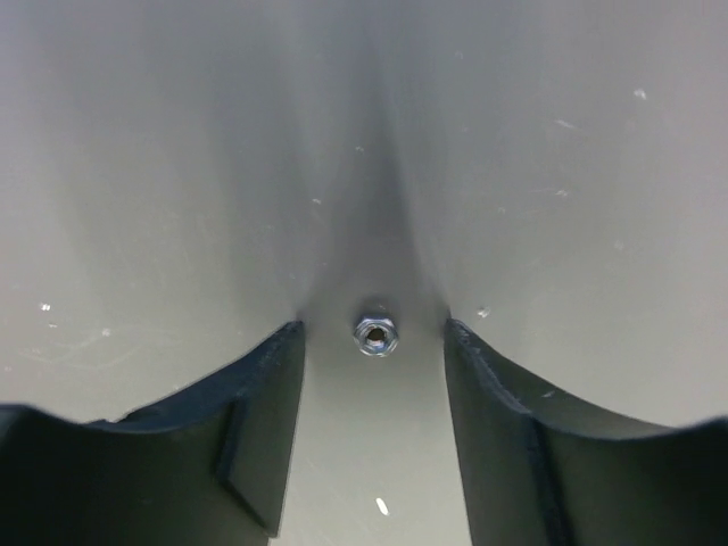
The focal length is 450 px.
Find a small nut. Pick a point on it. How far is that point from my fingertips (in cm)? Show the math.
Where the fingertips would meet: at (372, 331), depth ≈ 14.9 cm
Small nut: at (375, 332), depth ≈ 15.1 cm
Ahead = object depth - fingertip depth = 15.1 - 14.9 = 0.2 cm
Right of the fingertips ≈ 0.1 cm
Down from the fingertips ≈ 0.1 cm
Straight-line distance = √(ahead² + right² + down²) = √(0.2² + 0.1² + 0.1²) = 0.2 cm
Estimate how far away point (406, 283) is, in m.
0.146
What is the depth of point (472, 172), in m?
0.135
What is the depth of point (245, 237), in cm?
14.2
